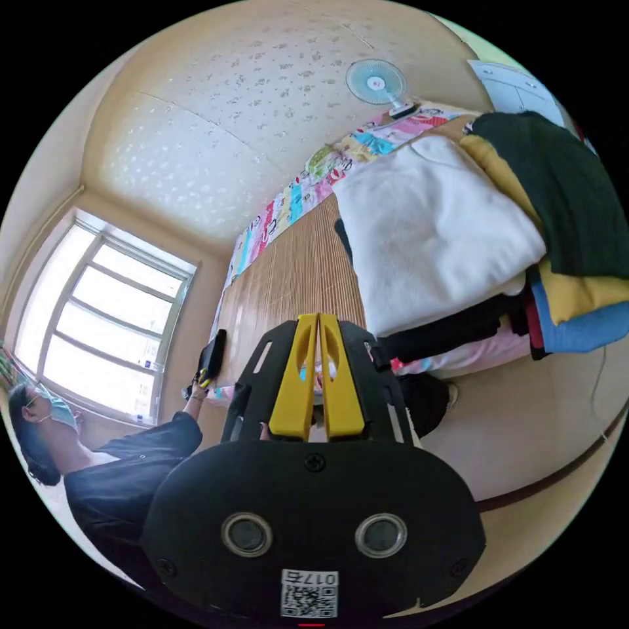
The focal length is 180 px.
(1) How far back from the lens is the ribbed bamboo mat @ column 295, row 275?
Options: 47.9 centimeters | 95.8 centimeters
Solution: 95.8 centimeters
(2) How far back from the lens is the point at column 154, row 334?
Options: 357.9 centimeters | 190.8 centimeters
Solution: 190.8 centimeters
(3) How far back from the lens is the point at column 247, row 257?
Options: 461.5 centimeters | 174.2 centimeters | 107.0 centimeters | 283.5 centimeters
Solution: 174.2 centimeters
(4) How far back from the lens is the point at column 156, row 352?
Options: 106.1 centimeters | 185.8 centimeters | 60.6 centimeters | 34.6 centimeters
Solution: 185.8 centimeters
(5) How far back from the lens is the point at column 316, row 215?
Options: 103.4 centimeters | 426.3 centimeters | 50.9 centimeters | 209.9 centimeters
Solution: 103.4 centimeters
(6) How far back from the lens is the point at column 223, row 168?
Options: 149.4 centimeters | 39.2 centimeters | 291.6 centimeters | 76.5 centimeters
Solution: 149.4 centimeters
